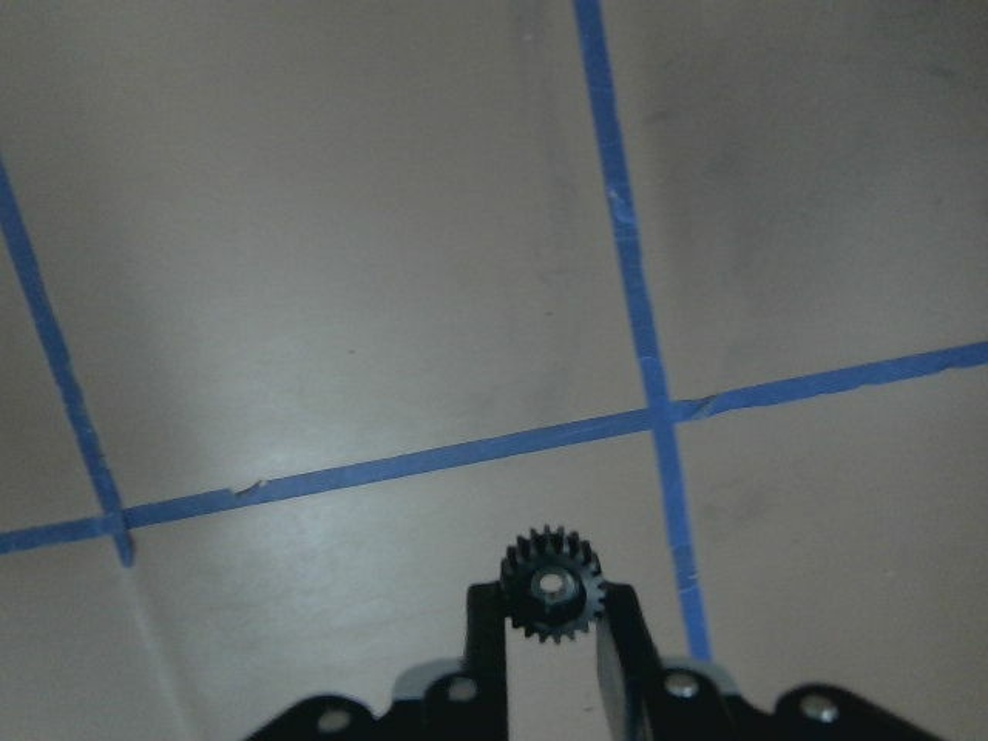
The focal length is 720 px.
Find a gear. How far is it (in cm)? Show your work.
Pixel: (550, 571)
Endpoints: (539, 532), (566, 635)
Span in the image = sqrt((566 - 539)**2 + (635 - 532)**2) = 106 px
Real span ~ 2.3 cm
Distance = focal length * real span / span in the image = 720 * 2.3 / 106 = 15.6 cm
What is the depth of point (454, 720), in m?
0.11
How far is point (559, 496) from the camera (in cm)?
31.9
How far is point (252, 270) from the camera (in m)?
0.30
